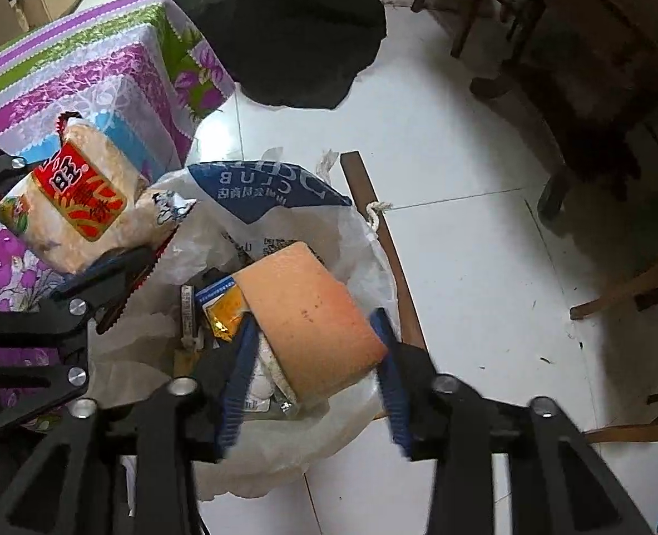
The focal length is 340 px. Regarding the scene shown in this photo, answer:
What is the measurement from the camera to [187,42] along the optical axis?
0.41m

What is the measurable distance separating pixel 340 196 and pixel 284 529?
2.114ft

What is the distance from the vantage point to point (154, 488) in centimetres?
4.5

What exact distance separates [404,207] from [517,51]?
106.0cm

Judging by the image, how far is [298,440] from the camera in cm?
19.7

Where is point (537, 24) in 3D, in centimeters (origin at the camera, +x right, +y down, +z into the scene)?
(91.6, -101.0, 97.2)

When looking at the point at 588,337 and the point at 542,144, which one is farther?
the point at 542,144

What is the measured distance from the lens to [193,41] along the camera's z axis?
415 millimetres

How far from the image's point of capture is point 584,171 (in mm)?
699

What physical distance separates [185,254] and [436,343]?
566 mm

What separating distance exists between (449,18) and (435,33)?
0.25m

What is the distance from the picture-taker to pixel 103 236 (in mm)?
110

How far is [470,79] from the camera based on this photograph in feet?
3.41

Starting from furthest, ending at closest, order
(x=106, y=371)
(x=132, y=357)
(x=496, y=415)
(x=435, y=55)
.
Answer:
(x=435, y=55) → (x=132, y=357) → (x=106, y=371) → (x=496, y=415)

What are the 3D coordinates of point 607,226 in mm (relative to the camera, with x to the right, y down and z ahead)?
(950, -113, 866)

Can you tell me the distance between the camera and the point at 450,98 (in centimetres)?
98.3

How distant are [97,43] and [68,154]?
1.155ft

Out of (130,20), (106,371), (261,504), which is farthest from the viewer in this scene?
(261,504)

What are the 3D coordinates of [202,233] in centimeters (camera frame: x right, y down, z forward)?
(-11.7, -3.0, 29.9)

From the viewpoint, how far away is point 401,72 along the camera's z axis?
1.01 metres

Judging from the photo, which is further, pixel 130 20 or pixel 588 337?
pixel 588 337

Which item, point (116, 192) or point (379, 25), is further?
point (379, 25)
